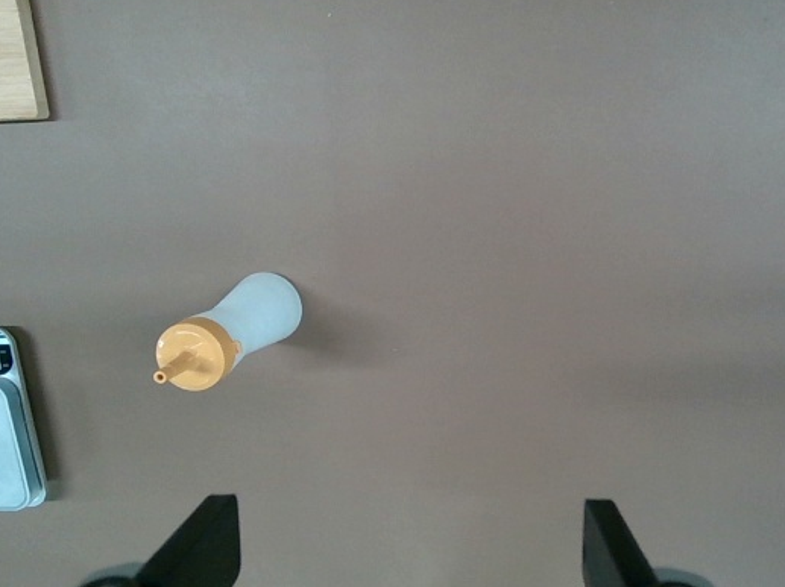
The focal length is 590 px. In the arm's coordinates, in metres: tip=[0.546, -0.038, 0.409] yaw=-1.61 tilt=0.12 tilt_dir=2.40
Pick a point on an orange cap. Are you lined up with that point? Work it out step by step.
Orange cap: pixel (196, 349)
Where the gripper would land: (471, 273)
Error right in the image ≈ -0.195 m
Error up in the image ≈ -0.029 m
Image right, in the arm's axes = (cos(yaw), sin(yaw)) = (cos(-1.61), sin(-1.61)) = (-0.039, -0.999)
Image up, in the arm's axes = (-sin(yaw), cos(yaw)) = (0.999, -0.039)
Move = error right × image right + error up × image up = -0.195 × (-0.039, -0.999) + (-0.029) × (0.999, -0.039) = (-0.021, 0.196) m
Target = tip + move = (0.546, -0.038) + (-0.021, 0.196) = (0.525, 0.158) m
Distance to move = √((-0.021)² + 0.196²) = 0.197 m
Lined up (within 0.02 m)? 0.197 ≥ 0.02, so no
